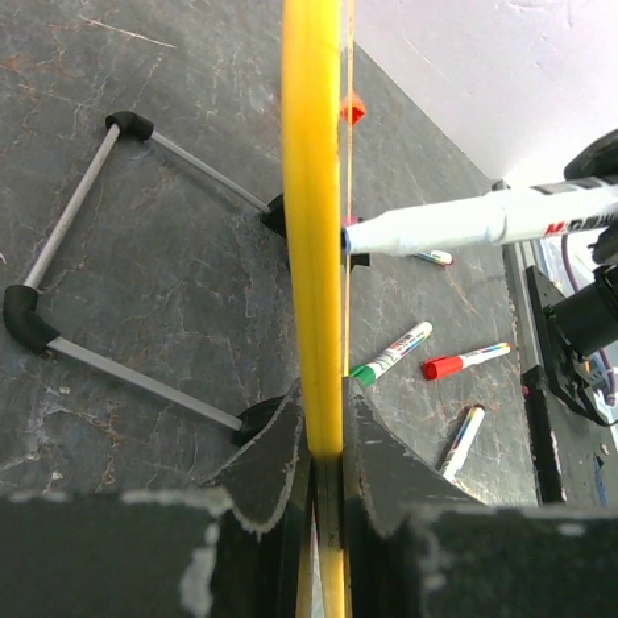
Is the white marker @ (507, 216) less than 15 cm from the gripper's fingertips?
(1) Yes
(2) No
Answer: 1
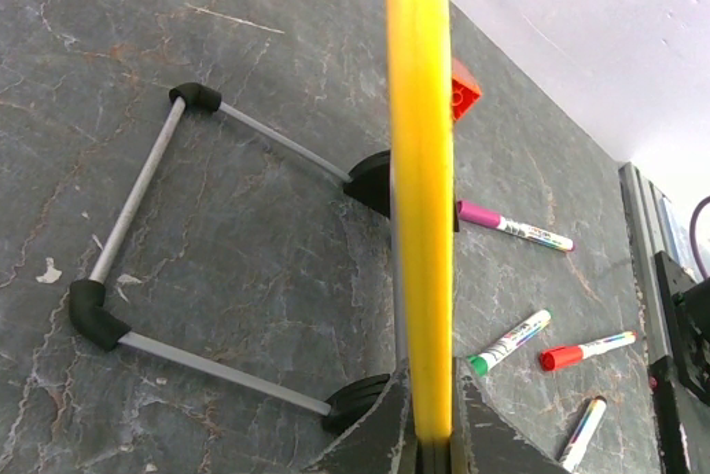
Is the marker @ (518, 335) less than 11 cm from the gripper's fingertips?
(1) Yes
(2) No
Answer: 2
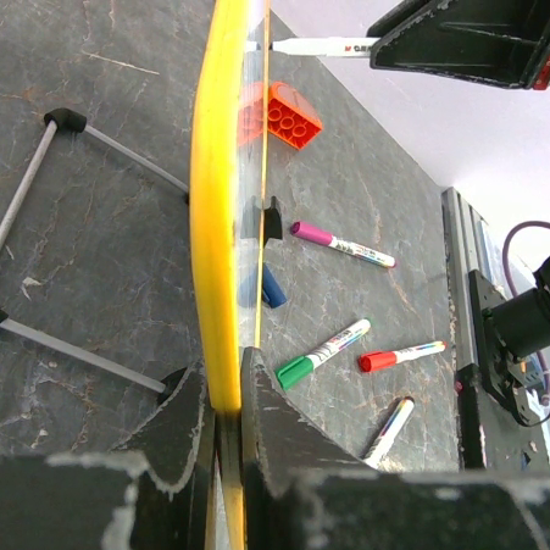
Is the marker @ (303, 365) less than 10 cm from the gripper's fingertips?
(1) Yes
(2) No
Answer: 2
